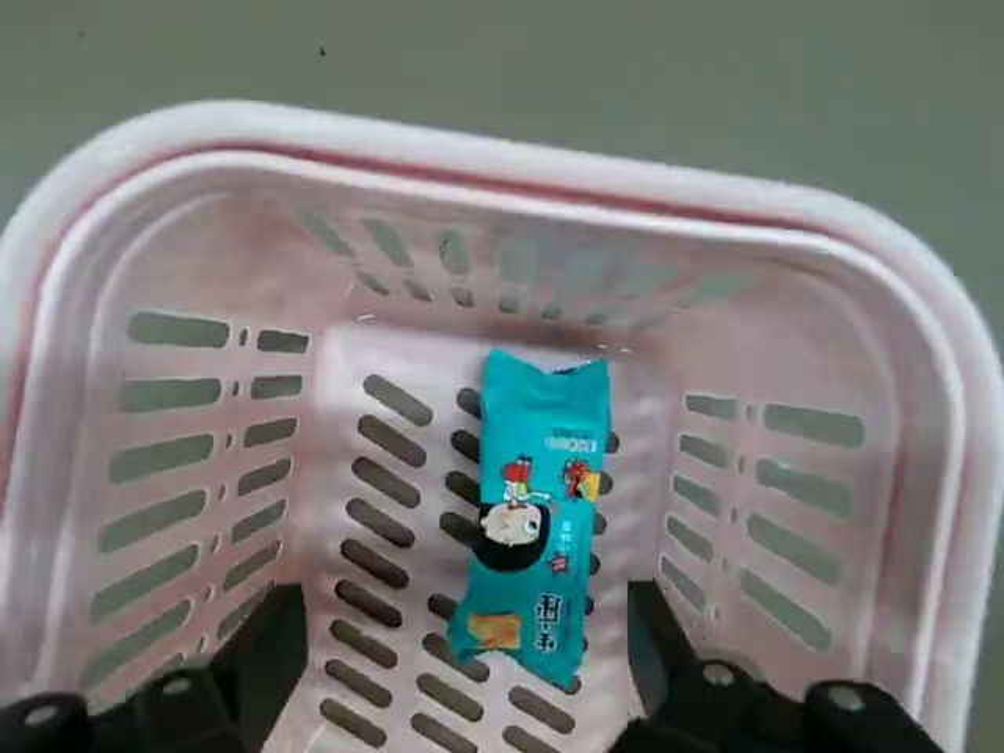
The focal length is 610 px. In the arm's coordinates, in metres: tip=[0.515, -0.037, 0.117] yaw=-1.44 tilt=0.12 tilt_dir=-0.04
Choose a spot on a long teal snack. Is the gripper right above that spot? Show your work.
Long teal snack: at (537, 518)
Going straight down, the gripper lands at: (478, 522)
Gap right in the picture ≈ 0.021 m
Gap up in the picture ≈ 0.001 m
Picture right, in the arm's axes = (cos(yaw), sin(yaw)) = (cos(-1.44), sin(-1.44)) = (0.130, -0.991)
Picture up, in the arm's axes = (-sin(yaw), cos(yaw)) = (0.991, 0.130)
Move = gap right · picture right + gap up · picture up = 0.021 · (0.130, -0.991) + 0.001 · (0.991, 0.130) = (0.004, -0.021) m
Target = tip + move = (0.515, -0.037) + (0.004, -0.021) = (0.519, -0.058) m
Distance to move = √(0.004² + (-0.021)²) = 0.021 m
Lined up (within 0.02 m)? 0.021 ≥ 0.02, so no
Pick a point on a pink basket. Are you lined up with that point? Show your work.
Pink basket: at (901, 267)
Going straight down, the gripper lands at: (478, 522)
Gap right in the picture ≈ 0.083 m
Gap up in the picture ≈ 0.075 m
Picture right, in the arm's axes = (cos(yaw), sin(yaw)) = (cos(-1.44), sin(-1.44)) = (0.130, -0.991)
Picture up, in the arm's axes = (-sin(yaw), cos(yaw)) = (0.991, 0.130)
Move = gap right · picture right + gap up · picture up = 0.083 · (0.130, -0.991) + 0.075 · (0.991, 0.130) = (0.085, -0.073) m
Target = tip + move = (0.515, -0.037) + (0.085, -0.073) = (0.600, -0.110) m
Distance to move = √(0.085² + (-0.073)²) = 0.112 m
Lined up (within 0.02 m)? 0.112 ≥ 0.02, so no
